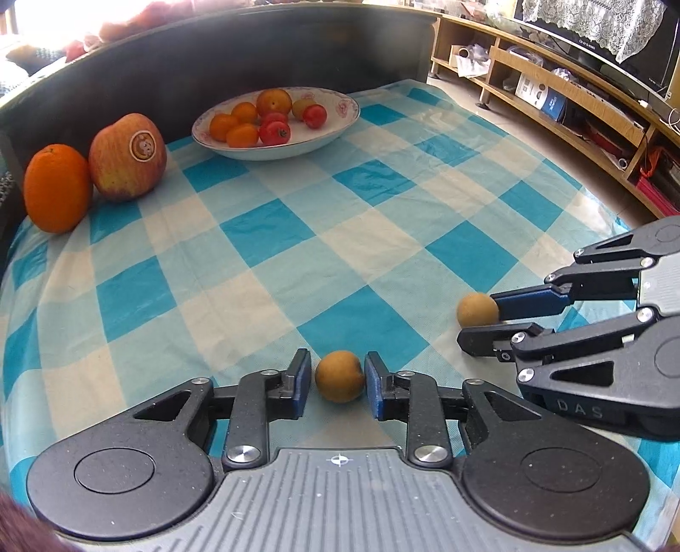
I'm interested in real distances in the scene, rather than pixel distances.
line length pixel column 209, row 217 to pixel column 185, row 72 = 8 inches
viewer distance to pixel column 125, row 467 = 2 inches
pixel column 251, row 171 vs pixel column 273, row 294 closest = pixel column 273, row 294
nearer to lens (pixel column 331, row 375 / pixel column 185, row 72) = pixel column 331, row 375
